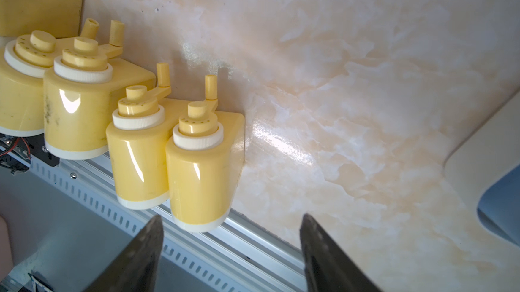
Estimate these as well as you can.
How far from the tips of my gripper is the yellow bottle-shaped plastic pencil sharpener at 205,144?
a. 2.8 cm
b. 5.1 cm
b
